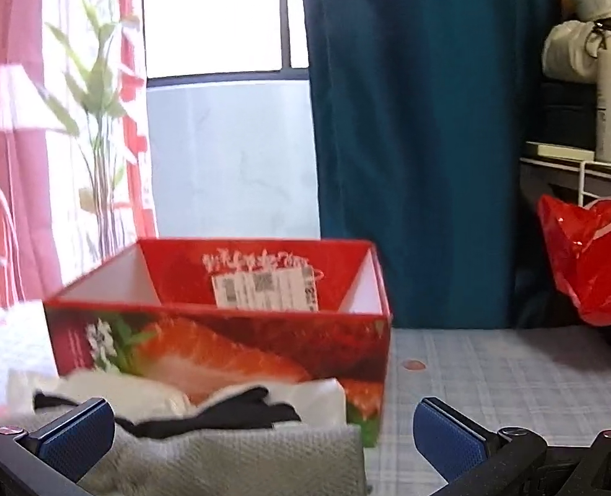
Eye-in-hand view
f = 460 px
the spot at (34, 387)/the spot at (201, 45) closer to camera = the spot at (34, 387)
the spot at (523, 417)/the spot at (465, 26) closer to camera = the spot at (523, 417)
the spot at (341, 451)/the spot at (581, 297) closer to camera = the spot at (341, 451)
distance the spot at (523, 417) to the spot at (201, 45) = 85.7 inches
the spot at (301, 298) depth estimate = 22.8 inches
